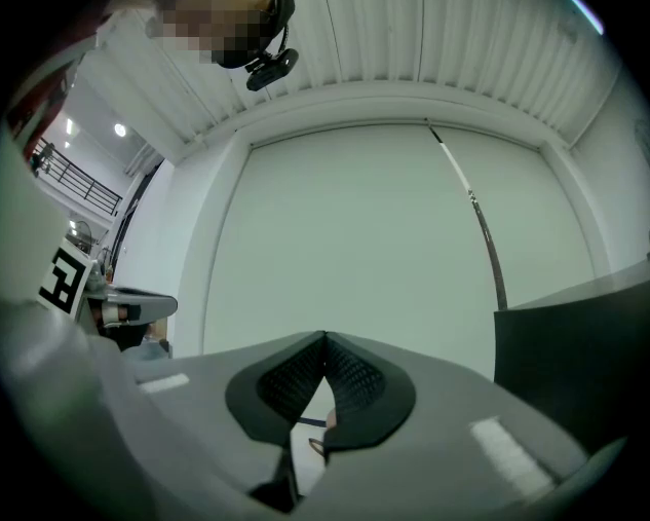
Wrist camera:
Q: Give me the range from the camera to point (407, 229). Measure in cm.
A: About 76.5 cm.
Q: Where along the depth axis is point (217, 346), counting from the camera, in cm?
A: About 77.6 cm.
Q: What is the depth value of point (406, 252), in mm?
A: About 733 mm.
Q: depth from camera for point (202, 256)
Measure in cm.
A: About 89.4 cm.
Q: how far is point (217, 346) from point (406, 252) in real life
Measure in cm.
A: About 121.3 cm.
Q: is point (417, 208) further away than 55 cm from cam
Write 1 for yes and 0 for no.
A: 1
